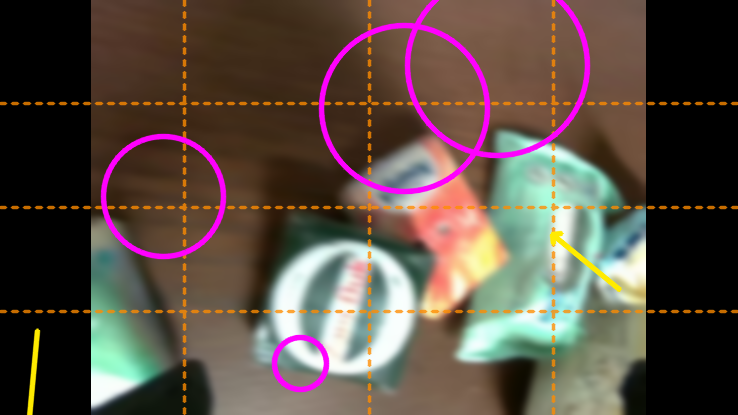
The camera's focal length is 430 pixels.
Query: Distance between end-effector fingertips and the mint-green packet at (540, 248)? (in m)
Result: Approx. 0.133 m
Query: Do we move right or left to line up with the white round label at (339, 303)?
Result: Left
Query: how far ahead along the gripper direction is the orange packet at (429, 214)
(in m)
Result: Approx. 0.106 m
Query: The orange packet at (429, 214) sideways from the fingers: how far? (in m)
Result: Right: 0.008 m
